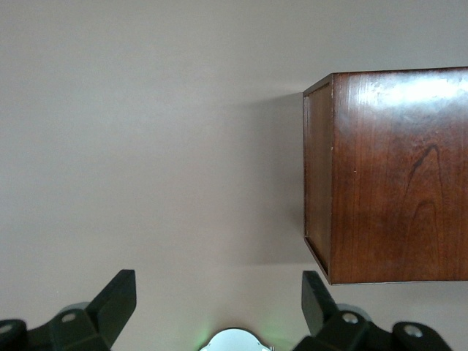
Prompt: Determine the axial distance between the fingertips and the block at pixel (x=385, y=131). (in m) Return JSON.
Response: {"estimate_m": 0.28}

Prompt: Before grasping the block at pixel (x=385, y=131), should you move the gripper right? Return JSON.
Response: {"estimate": true}

